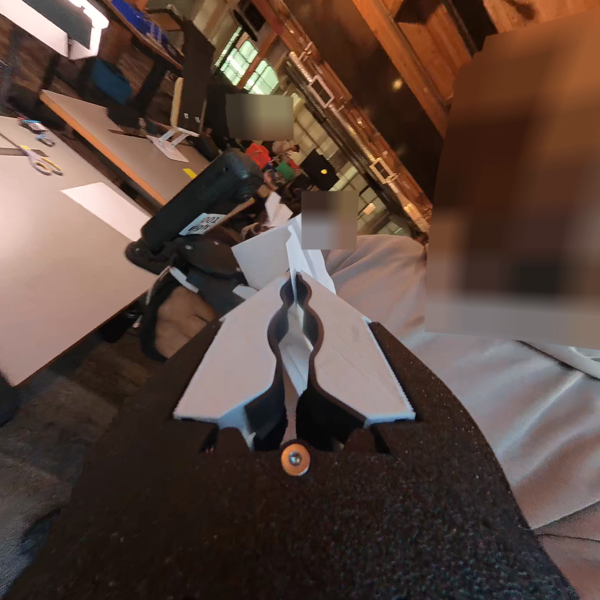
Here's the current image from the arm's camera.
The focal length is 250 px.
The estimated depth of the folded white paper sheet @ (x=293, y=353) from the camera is 0.222 metres.
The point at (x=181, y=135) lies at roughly 1.501 metres from the camera.
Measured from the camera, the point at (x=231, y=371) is 0.076 metres away.
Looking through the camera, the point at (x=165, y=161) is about 1.387 metres away.
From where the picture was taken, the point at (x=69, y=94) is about 2.658 metres away.
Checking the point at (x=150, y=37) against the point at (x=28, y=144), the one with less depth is the point at (x=28, y=144).
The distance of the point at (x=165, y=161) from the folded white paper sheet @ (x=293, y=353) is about 1.599 metres.
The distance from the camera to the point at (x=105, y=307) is 0.725 metres.
